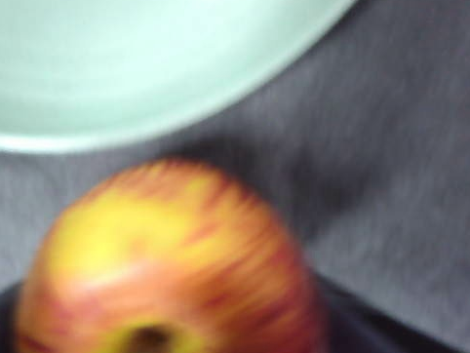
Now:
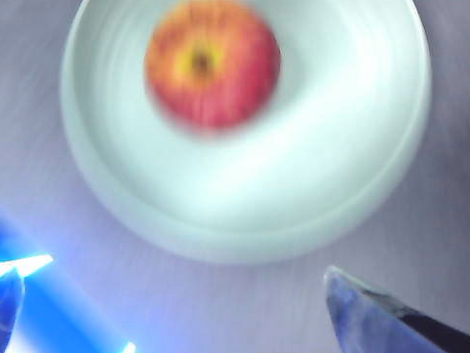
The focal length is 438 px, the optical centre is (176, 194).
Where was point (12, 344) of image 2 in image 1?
on the gripper
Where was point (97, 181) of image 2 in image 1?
out of view
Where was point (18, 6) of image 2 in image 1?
out of view
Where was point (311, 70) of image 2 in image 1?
out of view
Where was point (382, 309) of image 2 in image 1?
on the gripper
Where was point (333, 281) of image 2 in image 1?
moved
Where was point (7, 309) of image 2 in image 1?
on the gripper
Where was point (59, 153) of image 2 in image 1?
out of view
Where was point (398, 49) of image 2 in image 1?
out of view
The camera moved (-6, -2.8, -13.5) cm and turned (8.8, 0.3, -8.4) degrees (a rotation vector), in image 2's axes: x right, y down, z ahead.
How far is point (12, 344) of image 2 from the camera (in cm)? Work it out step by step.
In image 1: it moves with the camera, so can't triangulate
Depth ≈ 9.3 cm
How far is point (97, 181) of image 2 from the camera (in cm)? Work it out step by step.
In image 1: out of view, so can't triangulate
Depth ≈ 28.6 cm
